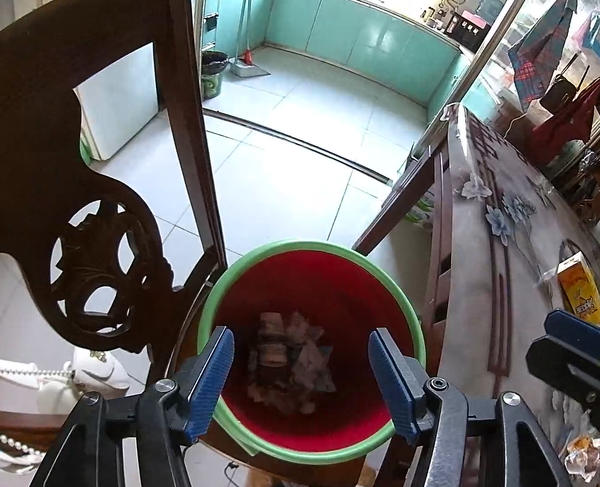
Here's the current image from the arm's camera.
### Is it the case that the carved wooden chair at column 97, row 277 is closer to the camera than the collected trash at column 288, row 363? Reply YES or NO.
YES

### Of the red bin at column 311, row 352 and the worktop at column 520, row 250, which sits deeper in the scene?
The red bin is the farther one.

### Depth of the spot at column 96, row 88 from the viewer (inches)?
It's 31.1 in away.

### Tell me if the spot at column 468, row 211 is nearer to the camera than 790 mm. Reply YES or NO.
YES

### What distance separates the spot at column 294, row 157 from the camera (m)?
It's roughly 1.342 m from the lens.

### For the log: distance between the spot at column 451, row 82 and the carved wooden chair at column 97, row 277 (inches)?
About 97.7 in, straight-line.

